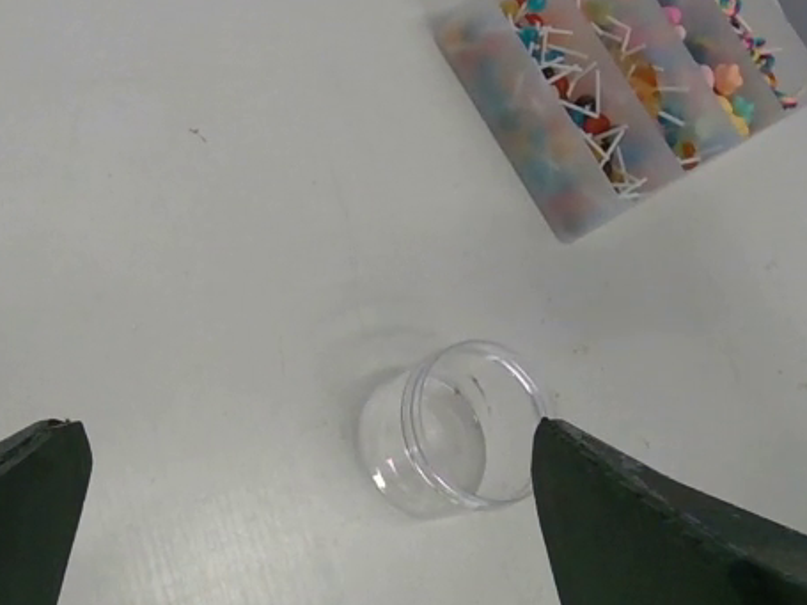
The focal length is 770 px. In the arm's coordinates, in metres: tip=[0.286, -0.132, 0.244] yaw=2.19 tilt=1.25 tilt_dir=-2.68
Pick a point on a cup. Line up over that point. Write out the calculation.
Cup: at (451, 416)
Spot straight below the gripper: (94, 538)
Error right in the image ≈ 0.190 m
Error up in the image ≈ 0.075 m
Image right, in the arm's axes = (cos(yaw), sin(yaw)) = (cos(2.19), sin(2.19)) = (-0.580, 0.814)
Image up, in the arm's axes = (-sin(yaw), cos(yaw)) = (-0.814, -0.580)
Move = error right × image right + error up × image up = 0.190 × (-0.580, 0.814) + 0.075 × (-0.814, -0.580) = (-0.171, 0.111) m
Goal = tip + move = (0.286, -0.132) + (-0.171, 0.111) = (0.115, -0.021) m
Length of the move = √((-0.171)² + 0.111²) = 0.204 m
Lined up before moving (within 0.02 m)? 0.204 ≥ 0.02, so no
